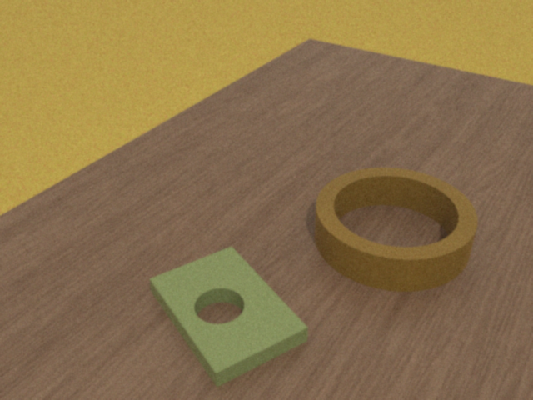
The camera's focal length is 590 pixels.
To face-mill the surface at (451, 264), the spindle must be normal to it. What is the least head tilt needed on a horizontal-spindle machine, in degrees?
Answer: 0°
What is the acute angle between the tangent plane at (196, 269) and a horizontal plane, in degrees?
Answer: 0°
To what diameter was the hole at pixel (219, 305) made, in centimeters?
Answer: 2.7 centimeters
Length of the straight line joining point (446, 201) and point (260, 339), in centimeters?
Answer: 16.0 centimeters
